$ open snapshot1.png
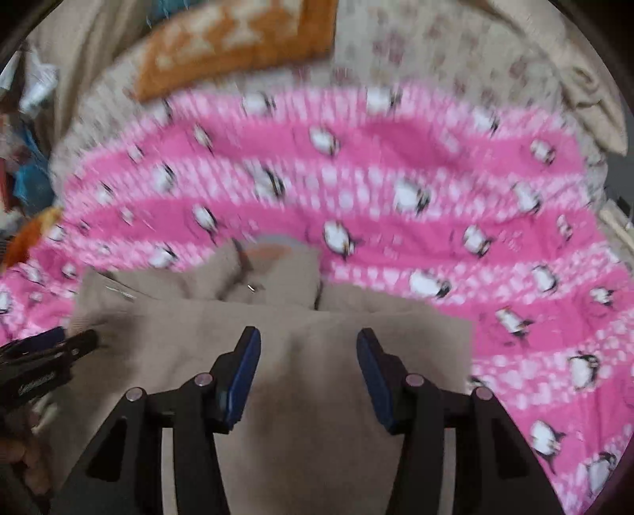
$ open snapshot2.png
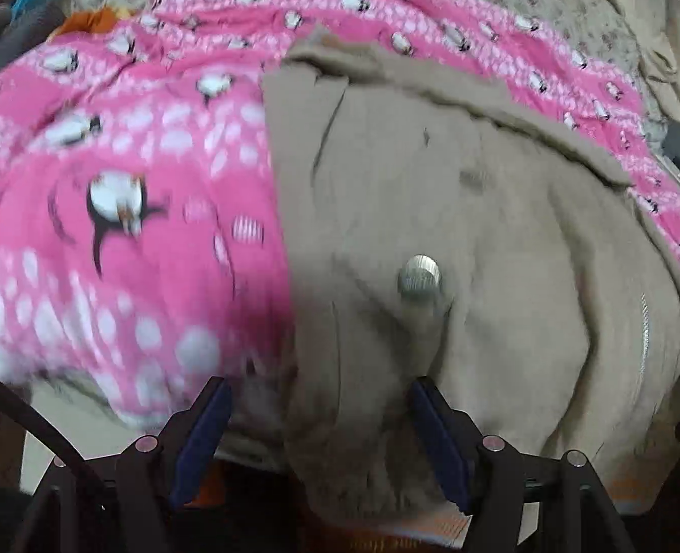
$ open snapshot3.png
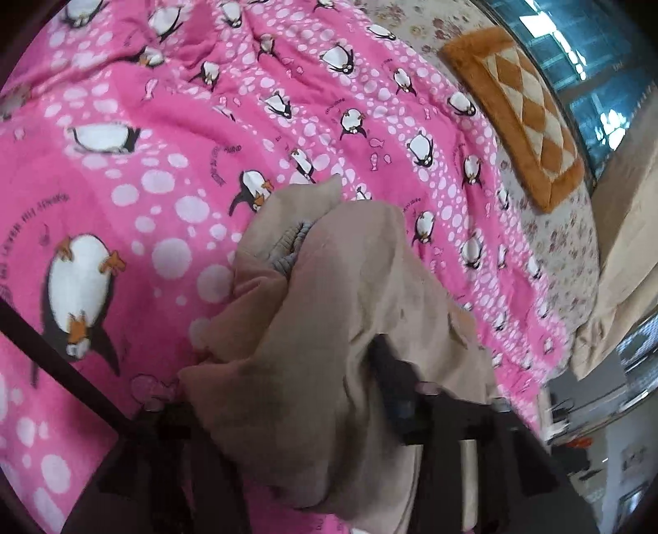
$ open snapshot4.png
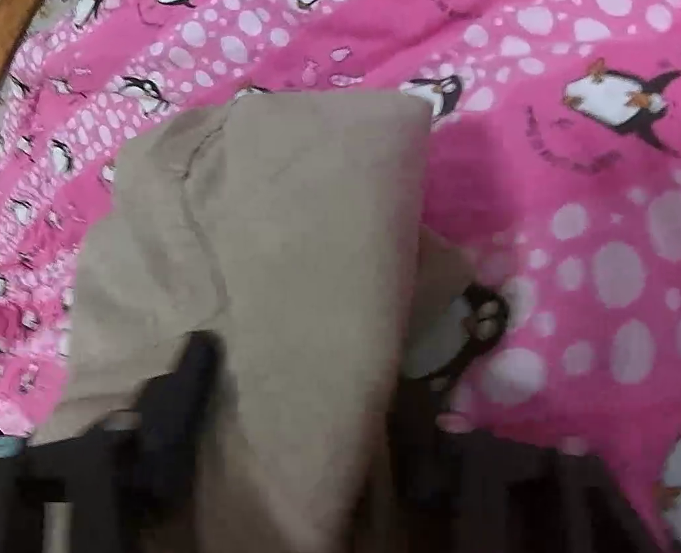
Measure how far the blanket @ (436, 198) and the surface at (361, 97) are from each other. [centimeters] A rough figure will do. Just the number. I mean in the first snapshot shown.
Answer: 18
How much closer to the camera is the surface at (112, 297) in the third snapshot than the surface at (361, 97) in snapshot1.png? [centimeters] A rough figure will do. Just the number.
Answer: 21
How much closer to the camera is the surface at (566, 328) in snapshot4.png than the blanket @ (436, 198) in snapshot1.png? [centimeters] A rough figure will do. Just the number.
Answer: 17
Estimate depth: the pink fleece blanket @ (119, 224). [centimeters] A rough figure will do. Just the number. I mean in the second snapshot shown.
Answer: 10
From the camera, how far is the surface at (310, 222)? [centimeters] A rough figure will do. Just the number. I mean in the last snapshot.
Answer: 11
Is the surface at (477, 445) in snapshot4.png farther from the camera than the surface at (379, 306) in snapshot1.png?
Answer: No
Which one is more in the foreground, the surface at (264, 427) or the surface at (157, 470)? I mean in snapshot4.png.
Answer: surface at (157, 470)
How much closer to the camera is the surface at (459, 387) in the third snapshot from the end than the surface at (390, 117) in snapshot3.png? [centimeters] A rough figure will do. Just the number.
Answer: 20
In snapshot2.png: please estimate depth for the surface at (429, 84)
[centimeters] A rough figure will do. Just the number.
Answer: 22
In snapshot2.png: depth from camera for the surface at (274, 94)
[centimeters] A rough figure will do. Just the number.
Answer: 15
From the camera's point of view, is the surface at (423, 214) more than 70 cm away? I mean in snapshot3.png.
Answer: No
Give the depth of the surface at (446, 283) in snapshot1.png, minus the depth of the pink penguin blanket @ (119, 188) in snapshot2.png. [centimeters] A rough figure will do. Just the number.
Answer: 15
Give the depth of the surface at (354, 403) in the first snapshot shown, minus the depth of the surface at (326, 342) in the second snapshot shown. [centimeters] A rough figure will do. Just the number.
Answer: 4
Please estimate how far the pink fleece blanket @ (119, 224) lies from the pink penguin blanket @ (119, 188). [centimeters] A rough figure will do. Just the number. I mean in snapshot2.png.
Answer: 2
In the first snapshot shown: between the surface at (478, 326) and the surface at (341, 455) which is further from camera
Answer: surface at (478, 326)
